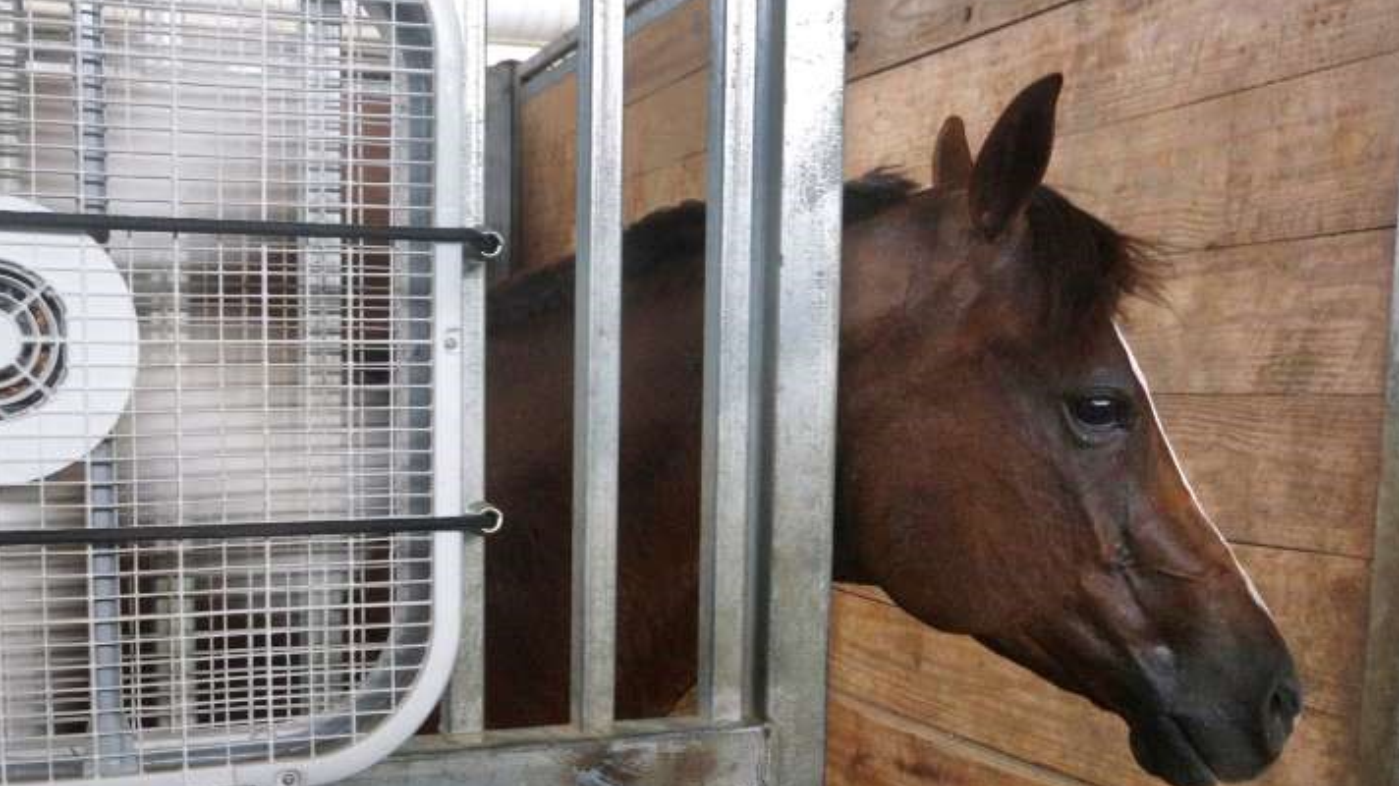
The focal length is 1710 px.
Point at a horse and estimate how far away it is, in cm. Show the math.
Location: (924, 460)
Opposite edges: (492, 388), (1213, 525)
Span in the image = √((1213 − 492)² + (525 − 388)²) = 734 px
Actual span ≈ 61.8 cm
Distance = focal length × actual span / span in the image = 1710 × 61.8 / 734 = 144.0 cm
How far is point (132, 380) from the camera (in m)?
0.919
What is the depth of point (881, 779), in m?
1.749
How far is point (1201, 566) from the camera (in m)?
1.332
